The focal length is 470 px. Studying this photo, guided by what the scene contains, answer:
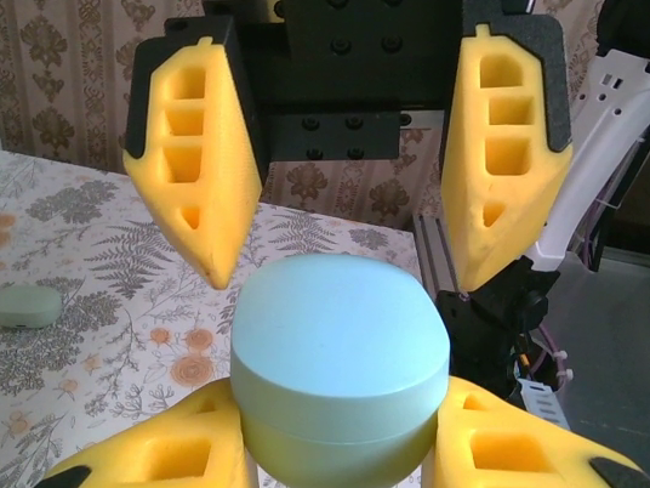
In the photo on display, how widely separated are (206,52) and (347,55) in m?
0.046

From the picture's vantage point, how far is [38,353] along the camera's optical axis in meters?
0.435

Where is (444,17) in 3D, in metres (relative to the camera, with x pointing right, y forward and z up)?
(0.035, 0.138, 0.067)

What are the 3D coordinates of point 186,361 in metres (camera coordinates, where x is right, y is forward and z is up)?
(-0.135, 0.462, -0.114)

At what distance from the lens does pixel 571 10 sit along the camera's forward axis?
2.066 ft

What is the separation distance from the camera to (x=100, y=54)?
700 mm

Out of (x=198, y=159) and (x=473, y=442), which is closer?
(x=473, y=442)

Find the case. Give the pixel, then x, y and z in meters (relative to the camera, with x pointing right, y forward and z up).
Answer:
(341,363), at (0.003, 0.073, -0.018)

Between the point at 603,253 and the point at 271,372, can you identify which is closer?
the point at 271,372

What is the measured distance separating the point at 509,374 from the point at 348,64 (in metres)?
0.454

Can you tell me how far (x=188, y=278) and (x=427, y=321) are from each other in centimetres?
51.3

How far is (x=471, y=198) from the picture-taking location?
4.29 inches

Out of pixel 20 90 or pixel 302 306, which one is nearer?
pixel 302 306

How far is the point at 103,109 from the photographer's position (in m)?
0.747

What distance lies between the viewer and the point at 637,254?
2.759 ft

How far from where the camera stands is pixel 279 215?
0.719m

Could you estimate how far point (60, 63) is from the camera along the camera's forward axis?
28.00 inches

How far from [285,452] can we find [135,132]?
90 millimetres
